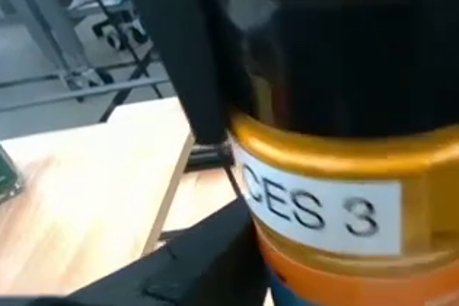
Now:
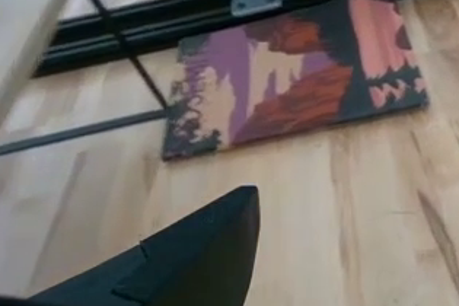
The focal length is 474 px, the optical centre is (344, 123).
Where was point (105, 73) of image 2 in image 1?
[198, 178]
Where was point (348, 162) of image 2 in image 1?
hidden
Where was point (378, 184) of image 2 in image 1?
out of view
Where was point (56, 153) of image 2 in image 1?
hidden
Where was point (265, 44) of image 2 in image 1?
hidden
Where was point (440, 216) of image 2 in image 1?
out of view
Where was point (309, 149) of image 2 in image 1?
hidden
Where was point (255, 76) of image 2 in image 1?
hidden
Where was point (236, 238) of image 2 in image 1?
on the gripper
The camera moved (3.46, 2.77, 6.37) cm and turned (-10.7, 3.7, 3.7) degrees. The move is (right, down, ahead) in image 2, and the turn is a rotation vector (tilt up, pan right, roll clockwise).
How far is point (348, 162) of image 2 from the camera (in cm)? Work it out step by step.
Same point in image 1: hidden, so can't triangulate
Depth ≈ 34.8 cm
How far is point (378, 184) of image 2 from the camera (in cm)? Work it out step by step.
Same point in image 1: out of view, so can't triangulate
Depth ≈ 33.0 cm
